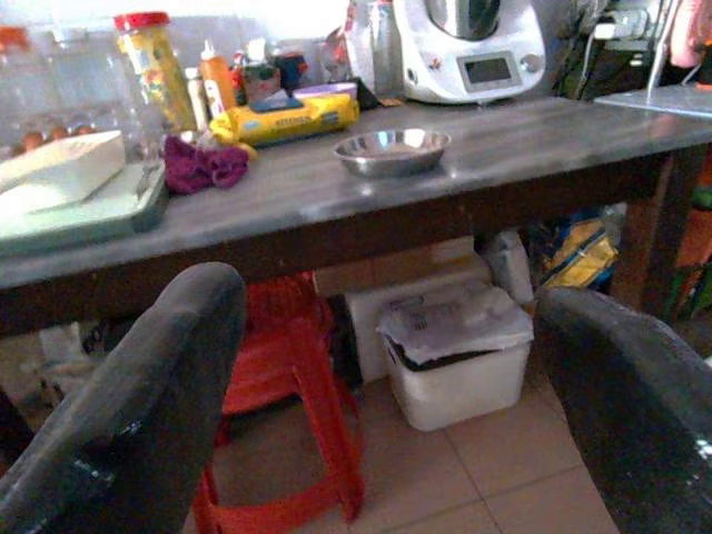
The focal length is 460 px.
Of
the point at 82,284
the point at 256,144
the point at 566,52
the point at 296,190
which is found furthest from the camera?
the point at 566,52

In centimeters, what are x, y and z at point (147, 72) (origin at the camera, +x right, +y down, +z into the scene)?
(-43.3, -39.4, 91.8)

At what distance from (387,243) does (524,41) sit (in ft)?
2.067

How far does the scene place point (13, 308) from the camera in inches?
18.94

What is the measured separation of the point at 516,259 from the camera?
109.4 centimetres

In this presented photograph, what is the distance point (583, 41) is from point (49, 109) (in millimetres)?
1212

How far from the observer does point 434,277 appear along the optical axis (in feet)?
3.746

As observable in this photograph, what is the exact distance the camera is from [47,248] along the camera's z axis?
0.475m

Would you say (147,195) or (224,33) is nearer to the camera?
(147,195)

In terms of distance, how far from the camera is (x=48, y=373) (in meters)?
0.911

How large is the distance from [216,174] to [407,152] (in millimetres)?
265

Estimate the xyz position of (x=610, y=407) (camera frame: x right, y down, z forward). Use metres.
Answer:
(0.042, 0.024, 0.073)

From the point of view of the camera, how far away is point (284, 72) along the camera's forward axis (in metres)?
0.996

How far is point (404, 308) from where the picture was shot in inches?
42.84

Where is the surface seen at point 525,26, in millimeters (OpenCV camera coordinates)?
(348, -495, 925)

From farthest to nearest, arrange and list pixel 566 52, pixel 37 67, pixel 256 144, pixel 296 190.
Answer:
pixel 566 52
pixel 37 67
pixel 256 144
pixel 296 190

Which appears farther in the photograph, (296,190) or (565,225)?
(565,225)

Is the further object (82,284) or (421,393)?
(421,393)

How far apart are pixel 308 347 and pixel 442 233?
0.317 meters

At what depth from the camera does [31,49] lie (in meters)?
0.884

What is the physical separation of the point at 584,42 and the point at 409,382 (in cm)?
89.9

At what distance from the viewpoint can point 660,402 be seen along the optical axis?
0.062 m

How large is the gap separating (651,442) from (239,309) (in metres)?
0.079
